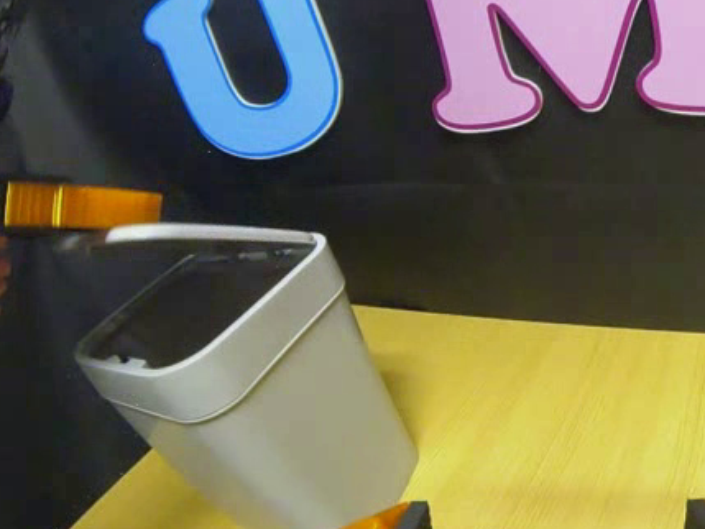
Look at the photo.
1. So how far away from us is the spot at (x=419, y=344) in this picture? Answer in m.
Around 0.719 metres.
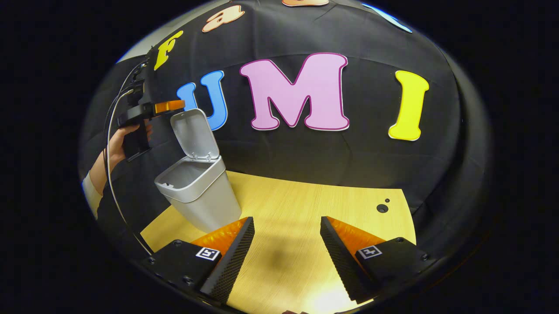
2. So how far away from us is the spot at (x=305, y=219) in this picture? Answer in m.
Around 0.479 metres.
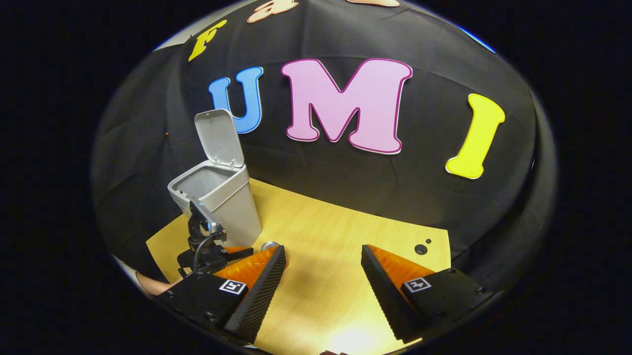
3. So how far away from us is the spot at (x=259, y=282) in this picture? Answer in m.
Around 0.077 metres.
